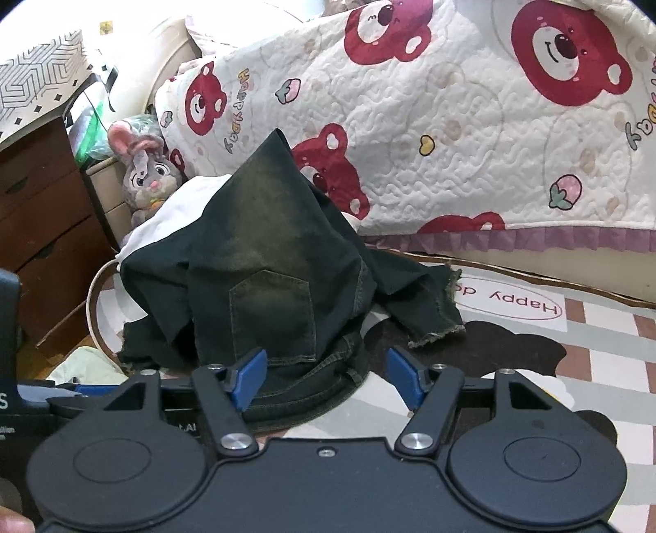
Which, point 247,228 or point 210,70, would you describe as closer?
point 247,228

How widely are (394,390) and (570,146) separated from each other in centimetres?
50.7

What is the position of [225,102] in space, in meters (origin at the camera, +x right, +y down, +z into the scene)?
(-0.286, -0.521, 0.730)

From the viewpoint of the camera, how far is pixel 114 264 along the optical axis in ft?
2.162

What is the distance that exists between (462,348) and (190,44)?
166.1 centimetres

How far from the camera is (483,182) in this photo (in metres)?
0.493

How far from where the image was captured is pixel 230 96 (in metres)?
0.715

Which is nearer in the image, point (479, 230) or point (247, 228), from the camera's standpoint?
point (247, 228)

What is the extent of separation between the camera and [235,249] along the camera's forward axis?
415mm

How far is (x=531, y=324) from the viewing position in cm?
43.4

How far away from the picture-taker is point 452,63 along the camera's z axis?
1.331 feet

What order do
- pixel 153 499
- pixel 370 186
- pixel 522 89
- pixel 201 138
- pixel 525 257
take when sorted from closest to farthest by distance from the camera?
pixel 153 499 → pixel 522 89 → pixel 525 257 → pixel 370 186 → pixel 201 138

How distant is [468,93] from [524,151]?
0.142 metres

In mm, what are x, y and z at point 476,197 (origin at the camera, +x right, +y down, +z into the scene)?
(288, -166, 517)

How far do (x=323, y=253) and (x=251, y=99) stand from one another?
0.544 meters

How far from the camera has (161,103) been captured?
0.870 metres

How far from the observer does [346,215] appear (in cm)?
68.2

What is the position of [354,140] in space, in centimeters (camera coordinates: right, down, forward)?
(6.0, -30.2, 59.0)

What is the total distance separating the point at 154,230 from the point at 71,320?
1.310 ft

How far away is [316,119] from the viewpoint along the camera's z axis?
61.6 cm

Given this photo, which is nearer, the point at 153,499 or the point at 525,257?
the point at 153,499

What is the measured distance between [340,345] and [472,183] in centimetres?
38.4

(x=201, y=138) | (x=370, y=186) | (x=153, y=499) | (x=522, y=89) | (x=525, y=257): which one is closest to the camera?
(x=153, y=499)
